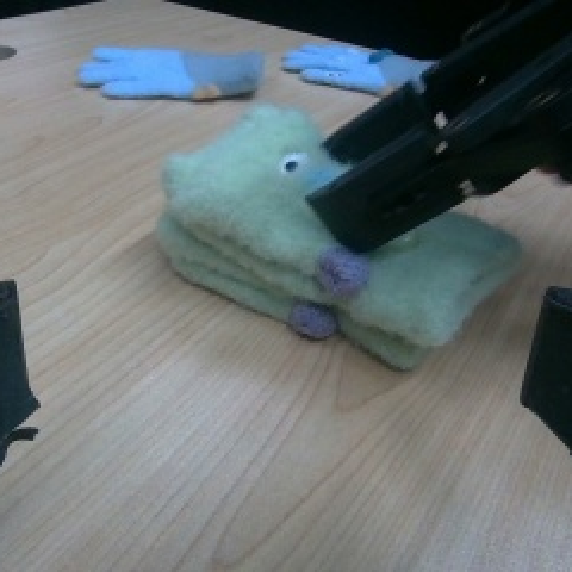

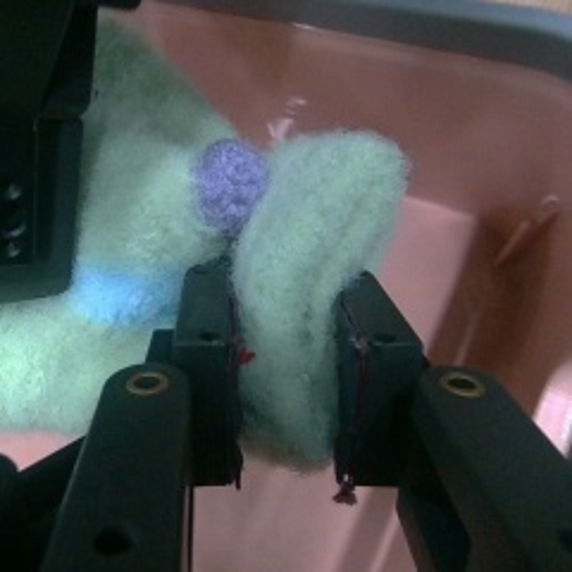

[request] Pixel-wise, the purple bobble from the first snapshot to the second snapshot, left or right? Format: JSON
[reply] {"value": "left"}
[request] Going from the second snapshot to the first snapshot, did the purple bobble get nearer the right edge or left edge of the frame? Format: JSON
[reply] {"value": "right edge"}
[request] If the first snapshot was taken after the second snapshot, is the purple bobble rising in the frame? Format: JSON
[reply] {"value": "no"}
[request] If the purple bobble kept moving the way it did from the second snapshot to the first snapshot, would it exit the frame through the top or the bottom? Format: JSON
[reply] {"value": "the bottom"}
